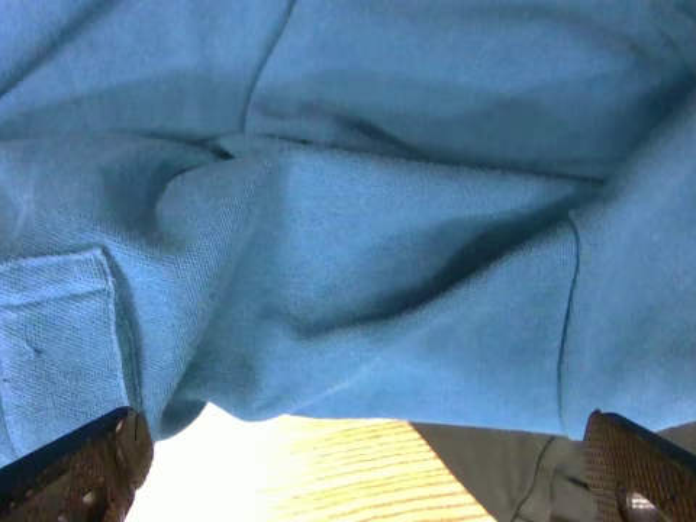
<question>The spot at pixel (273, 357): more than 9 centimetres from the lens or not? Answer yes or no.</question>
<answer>Yes.</answer>
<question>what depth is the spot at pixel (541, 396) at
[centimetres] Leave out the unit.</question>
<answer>21.2</answer>
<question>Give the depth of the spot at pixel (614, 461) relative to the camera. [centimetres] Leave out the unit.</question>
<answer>8.3</answer>
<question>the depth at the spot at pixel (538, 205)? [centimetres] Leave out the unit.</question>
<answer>20.9</answer>
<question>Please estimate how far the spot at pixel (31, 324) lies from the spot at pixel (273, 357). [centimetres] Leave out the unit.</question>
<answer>9.1</answer>
